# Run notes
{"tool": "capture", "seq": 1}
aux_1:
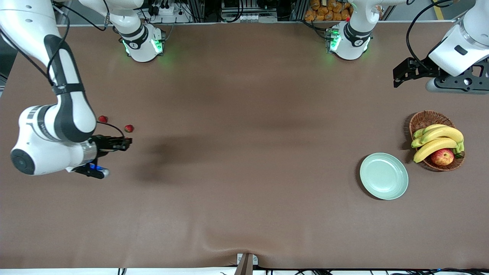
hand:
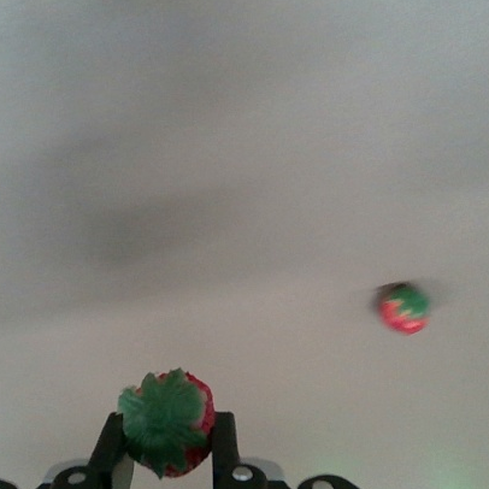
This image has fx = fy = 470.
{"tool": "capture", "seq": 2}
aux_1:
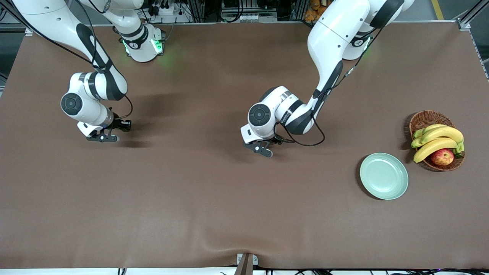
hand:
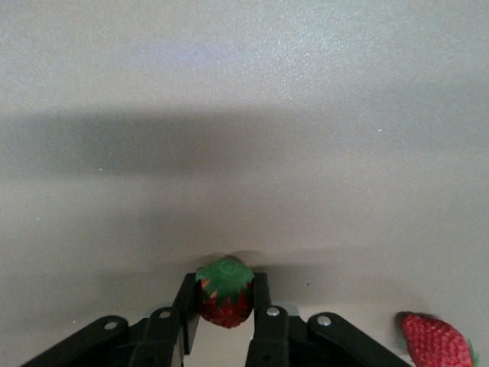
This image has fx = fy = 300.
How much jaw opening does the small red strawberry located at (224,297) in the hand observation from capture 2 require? 2.4 centimeters
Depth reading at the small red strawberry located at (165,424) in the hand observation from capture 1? 14.0 centimeters
